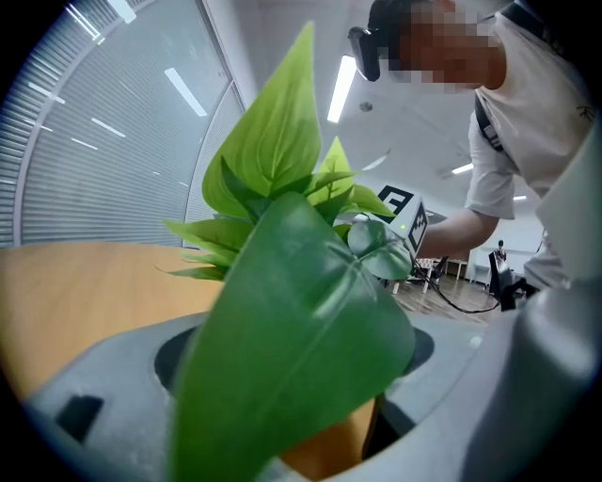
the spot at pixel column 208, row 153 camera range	110.4 cm
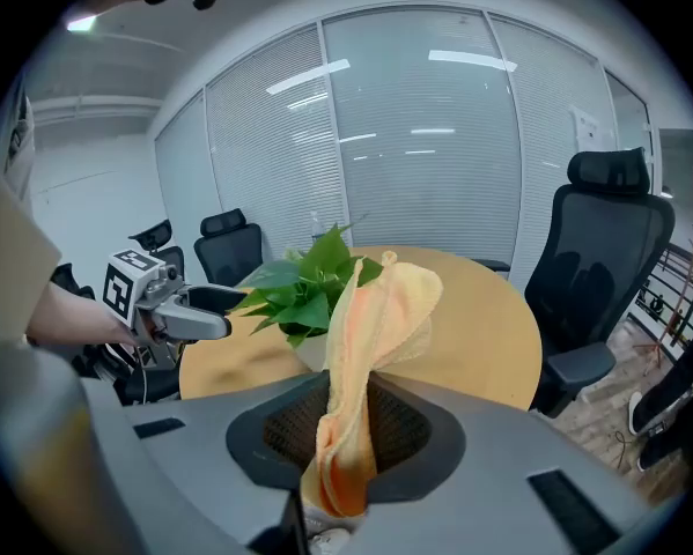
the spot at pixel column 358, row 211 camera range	107.1 cm
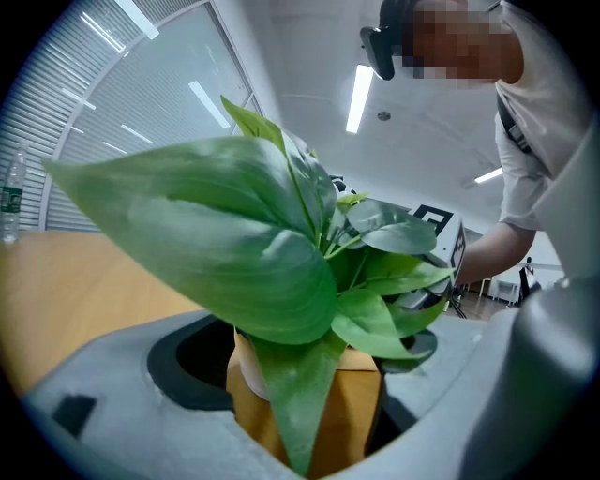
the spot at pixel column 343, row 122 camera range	220.0 cm
